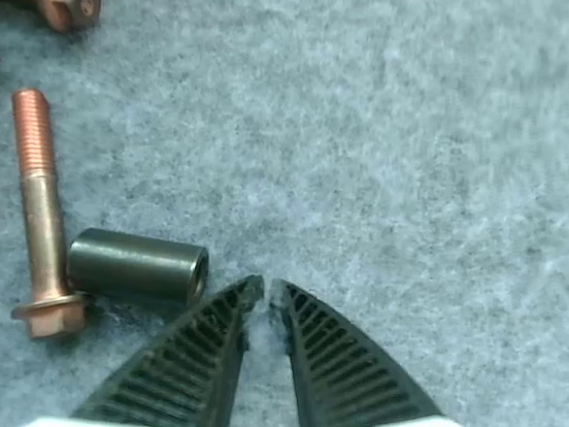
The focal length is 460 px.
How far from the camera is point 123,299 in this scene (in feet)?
0.42

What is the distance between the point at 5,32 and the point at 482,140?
0.15m

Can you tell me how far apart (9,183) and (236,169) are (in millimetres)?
69

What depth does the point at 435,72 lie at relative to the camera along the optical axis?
5.66 inches

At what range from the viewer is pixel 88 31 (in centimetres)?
14.9

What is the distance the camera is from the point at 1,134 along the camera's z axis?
5.75 inches

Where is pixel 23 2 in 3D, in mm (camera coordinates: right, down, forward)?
(-81, -65, 144)

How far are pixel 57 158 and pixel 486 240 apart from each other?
132 mm

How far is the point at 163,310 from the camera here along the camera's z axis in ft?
0.44

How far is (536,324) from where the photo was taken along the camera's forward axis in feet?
0.44

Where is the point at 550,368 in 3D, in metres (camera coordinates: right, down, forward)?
(0.076, 0.044, 0.132)

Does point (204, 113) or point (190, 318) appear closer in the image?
point (190, 318)

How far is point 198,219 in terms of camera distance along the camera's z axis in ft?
0.46

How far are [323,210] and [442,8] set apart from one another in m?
0.08

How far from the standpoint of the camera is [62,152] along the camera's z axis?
145mm

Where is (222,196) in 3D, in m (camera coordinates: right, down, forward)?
(-0.019, -0.005, 0.141)

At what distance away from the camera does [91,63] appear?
148mm

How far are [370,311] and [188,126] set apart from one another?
7.9 cm

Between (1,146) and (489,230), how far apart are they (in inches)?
5.93

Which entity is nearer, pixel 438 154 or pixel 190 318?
pixel 190 318
